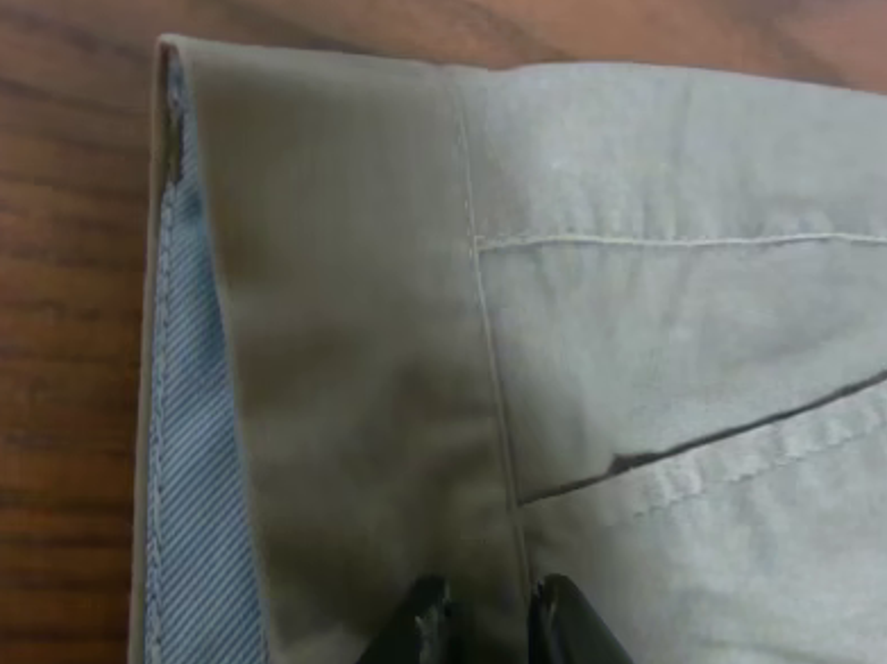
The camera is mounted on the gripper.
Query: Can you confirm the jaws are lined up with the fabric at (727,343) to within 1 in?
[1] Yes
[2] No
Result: 2
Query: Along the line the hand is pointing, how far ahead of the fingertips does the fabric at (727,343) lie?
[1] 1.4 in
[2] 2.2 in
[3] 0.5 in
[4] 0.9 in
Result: 2
